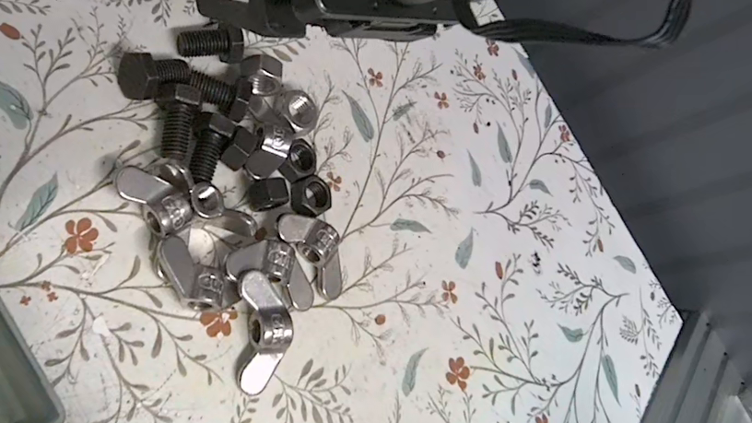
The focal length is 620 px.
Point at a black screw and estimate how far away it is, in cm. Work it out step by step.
Location: (216, 42)
Opposite edges: (175, 35), (243, 46)
Size in pixels = sqrt((243 - 175)^2 + (46 - 35)^2) = 69 px
True size ≈ 3.7 cm
Distance = focal length * true size / size in pixels = 620 * 3.7 / 69 = 33.2 cm
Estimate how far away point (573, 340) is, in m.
0.450
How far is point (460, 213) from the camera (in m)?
0.427
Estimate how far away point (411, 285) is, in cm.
38.1
